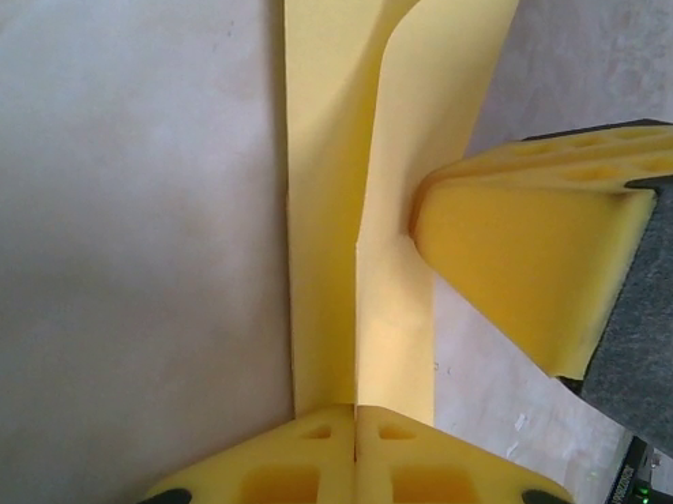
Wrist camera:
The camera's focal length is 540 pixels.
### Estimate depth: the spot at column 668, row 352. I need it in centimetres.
8.6 cm.

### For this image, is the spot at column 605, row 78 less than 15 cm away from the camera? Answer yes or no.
No.

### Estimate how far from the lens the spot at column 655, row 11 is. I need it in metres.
0.301 m.

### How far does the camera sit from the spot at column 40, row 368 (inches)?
2.3 in.

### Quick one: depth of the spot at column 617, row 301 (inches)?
3.3 in.

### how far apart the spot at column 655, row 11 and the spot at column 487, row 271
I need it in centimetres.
29.7 cm.

